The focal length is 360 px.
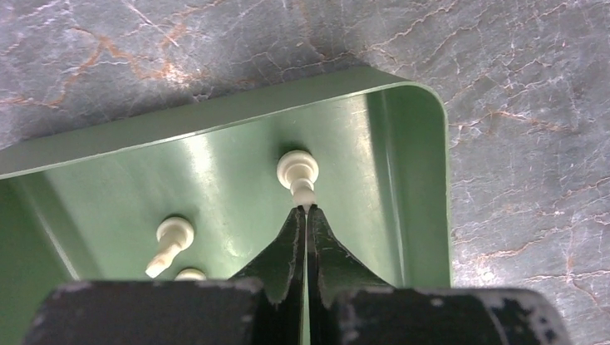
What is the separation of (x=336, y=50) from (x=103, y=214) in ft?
0.454

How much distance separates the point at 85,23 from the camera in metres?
0.147

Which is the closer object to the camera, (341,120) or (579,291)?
(341,120)

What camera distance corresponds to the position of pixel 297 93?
0.131m

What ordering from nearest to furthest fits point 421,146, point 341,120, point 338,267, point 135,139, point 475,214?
point 338,267 → point 135,139 → point 421,146 → point 341,120 → point 475,214

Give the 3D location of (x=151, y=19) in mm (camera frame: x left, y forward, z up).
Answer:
(64, 149, 64)

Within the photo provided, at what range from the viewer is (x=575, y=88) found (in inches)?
6.98

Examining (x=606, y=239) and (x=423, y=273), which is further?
(x=606, y=239)

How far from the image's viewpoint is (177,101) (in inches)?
6.40

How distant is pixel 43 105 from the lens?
6.21 inches

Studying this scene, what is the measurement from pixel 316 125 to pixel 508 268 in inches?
6.02

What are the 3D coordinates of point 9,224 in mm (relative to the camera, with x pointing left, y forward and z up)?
(130, 158, -23)

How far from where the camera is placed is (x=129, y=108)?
162 mm

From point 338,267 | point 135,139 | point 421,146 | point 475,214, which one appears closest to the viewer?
point 338,267

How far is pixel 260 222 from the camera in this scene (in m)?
0.188

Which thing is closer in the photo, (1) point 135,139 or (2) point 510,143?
(1) point 135,139

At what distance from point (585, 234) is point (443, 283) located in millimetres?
130

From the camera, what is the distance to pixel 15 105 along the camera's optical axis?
15.7cm

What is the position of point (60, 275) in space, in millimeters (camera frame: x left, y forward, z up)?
(123, 181, -52)

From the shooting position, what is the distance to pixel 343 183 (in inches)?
7.26

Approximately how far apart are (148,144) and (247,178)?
72 millimetres

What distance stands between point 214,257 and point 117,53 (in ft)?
0.359

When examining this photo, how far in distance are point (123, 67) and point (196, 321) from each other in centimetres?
15.3
